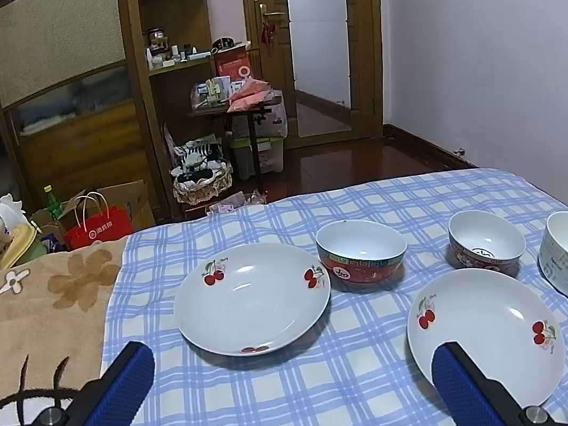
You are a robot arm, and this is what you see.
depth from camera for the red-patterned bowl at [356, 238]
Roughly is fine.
approximately 44 cm
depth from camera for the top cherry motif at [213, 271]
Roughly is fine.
approximately 43 cm
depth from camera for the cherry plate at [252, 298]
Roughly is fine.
approximately 40 cm
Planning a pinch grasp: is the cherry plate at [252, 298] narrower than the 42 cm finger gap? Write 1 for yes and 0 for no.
1
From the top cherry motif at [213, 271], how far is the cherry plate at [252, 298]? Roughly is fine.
approximately 7 cm
